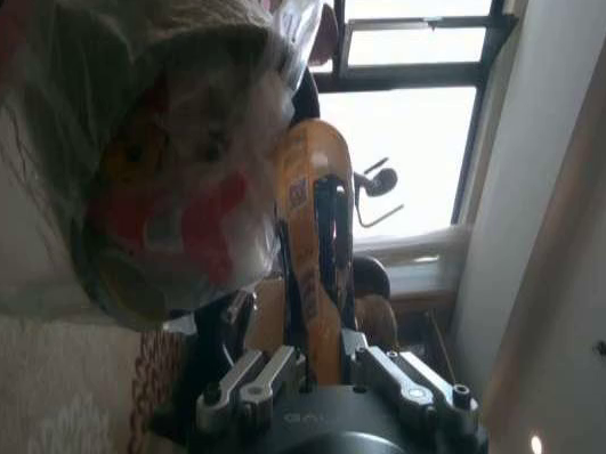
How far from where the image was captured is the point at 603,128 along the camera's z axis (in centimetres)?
226.5

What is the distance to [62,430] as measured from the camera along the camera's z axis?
28.71 inches

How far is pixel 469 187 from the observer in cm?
375.8

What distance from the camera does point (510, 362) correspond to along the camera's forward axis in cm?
317.4

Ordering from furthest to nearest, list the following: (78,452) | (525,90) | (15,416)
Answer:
(525,90) → (78,452) → (15,416)

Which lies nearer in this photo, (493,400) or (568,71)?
(568,71)

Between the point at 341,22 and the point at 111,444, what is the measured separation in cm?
284.5

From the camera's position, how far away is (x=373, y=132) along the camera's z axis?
11.622ft

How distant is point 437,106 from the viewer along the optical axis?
3.502 metres

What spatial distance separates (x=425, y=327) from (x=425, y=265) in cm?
53.2

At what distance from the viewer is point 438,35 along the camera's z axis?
10.266 feet

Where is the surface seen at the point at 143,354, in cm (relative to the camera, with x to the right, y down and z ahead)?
(-48.6, 28.9, 112.8)

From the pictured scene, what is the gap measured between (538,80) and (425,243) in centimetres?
164.0

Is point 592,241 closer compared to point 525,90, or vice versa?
point 592,241

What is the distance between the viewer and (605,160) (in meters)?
2.292

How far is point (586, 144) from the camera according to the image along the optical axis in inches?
90.93

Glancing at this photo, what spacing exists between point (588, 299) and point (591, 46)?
1227 mm

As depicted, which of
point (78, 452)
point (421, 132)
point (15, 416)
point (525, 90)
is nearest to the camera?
point (15, 416)

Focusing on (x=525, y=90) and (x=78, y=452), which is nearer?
(x=78, y=452)

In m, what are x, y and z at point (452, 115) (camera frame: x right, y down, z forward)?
(1.439, -0.806, 3.554)

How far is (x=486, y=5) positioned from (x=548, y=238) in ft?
5.152

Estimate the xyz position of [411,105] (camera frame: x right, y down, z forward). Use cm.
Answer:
(101.7, -86.0, 347.4)

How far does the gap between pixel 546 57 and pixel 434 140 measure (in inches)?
47.20
